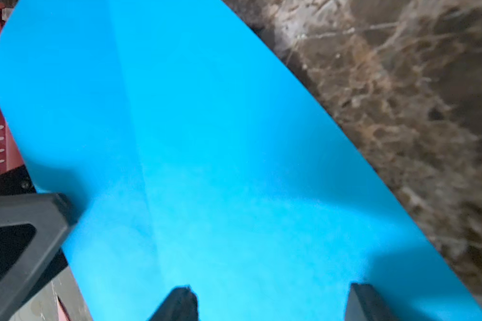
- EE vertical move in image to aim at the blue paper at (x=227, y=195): up
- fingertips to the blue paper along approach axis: 0.03 meters
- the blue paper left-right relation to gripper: left
